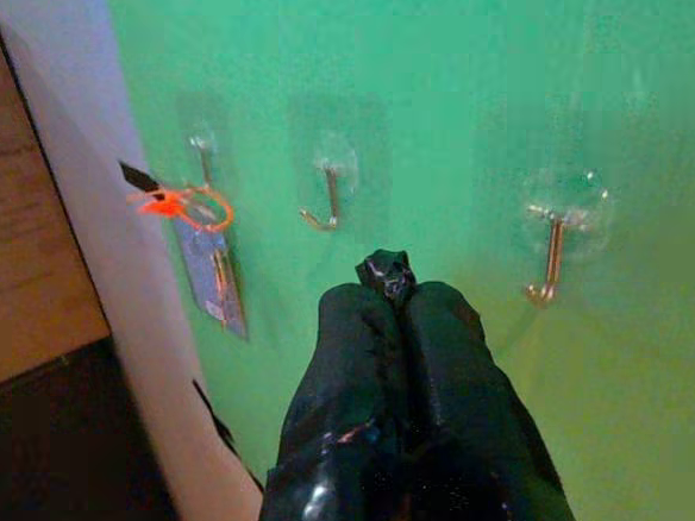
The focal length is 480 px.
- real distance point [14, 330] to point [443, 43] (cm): 67.5
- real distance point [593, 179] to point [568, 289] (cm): 3.2
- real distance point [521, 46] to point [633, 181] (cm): 4.2
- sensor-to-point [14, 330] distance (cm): 61.4
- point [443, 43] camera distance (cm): 13.3
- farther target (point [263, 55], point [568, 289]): point [263, 55]
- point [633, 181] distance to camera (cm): 10.9
